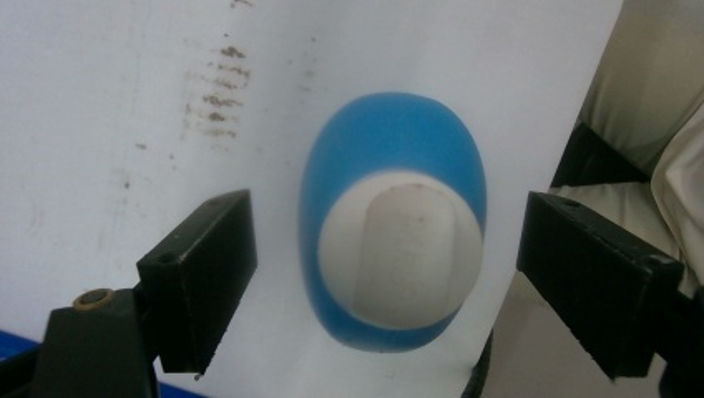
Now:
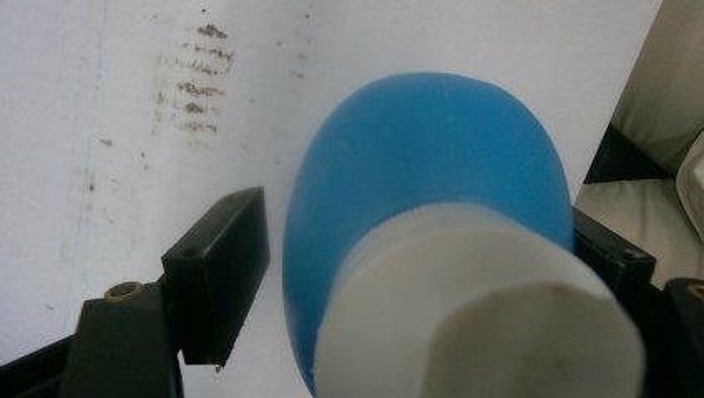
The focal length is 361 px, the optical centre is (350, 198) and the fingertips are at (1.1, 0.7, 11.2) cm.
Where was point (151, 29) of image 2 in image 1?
[182, 50]
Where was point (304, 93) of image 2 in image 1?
[310, 104]
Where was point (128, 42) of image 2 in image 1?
[162, 61]
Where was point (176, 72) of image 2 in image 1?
[202, 86]
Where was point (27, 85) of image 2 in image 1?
[76, 98]
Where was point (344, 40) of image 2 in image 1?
[344, 60]
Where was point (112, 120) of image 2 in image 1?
[146, 127]
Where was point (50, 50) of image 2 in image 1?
[97, 69]
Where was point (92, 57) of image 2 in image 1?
[131, 74]
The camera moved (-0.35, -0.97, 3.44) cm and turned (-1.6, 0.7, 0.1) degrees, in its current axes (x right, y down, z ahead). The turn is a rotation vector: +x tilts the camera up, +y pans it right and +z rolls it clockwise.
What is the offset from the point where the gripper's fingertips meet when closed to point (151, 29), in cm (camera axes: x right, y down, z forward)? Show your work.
Match in image 1: (182, 50)
Lens distortion: small
Without the rotation = (182, 50) rotated by (1.6, -0.7, -0.1) degrees = (174, 37)
Shift in x = 174 − 151 = 23 px
Pixels from centre = 174 − 350 = -176 px
Depth = (focal length × move right − pixels from centre × move ahead) ÷ shift = (361 × (-0.35) − (-176) × 3.44) ÷ 23 = (-126.35 − (-605.44)) ÷ 23 = 479.09 ÷ 23 = 20.8 cm
Right of the camera ≈ -11.6 cm
Down from the camera ≈ -9.9 cm
From the fingertips = (right, down, depth) − fingertips = (-11.6, -9.9, 20.8) − (1.1, 0.7, 11.2) = (-12.7, -10.6, 9.6) cm
Between the fingers? no
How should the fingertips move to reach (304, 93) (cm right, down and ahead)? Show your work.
Match in image 1: (310, 104)
Lens distortion: small
Without the rotation = (310, 104) rotated by (1.6, -0.7, -0.1) degrees = (305, 93)
Shift in x = 305 − 304 = 1 px, too small to triangulate
Depth ≈ 21.0 cm
Right of the camera = (x − centre x) × depth ÷ focal length = (304 − 350) × 21.0 ÷ 361 = -2.7 cm
Down from the camera = (y − centre y) × depth ÷ focal length = (93 − 198) × 21.0 ÷ 361 = -6.1 cm
From the fingertips = (right, down, depth) − fingertips = (-2.7, -6.1, 21.0) − (1.1, 0.7, 11.2) = (-3.8, -6.8, 9.8) cm
Between the fingers? no
